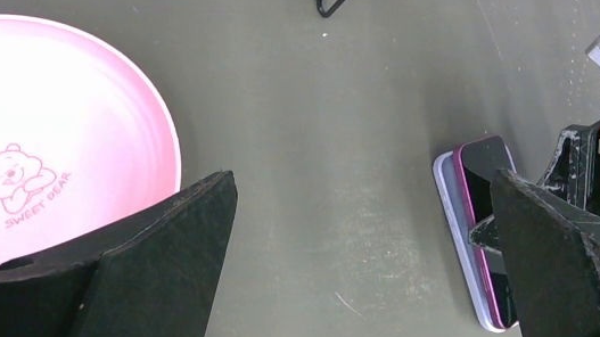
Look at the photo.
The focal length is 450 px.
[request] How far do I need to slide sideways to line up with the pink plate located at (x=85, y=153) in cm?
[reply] 18.0 cm to the left
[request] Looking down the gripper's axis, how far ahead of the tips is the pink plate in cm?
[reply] 8.8 cm
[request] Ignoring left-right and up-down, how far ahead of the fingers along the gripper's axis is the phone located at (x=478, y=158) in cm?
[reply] 13.9 cm
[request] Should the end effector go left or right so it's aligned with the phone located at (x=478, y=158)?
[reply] right
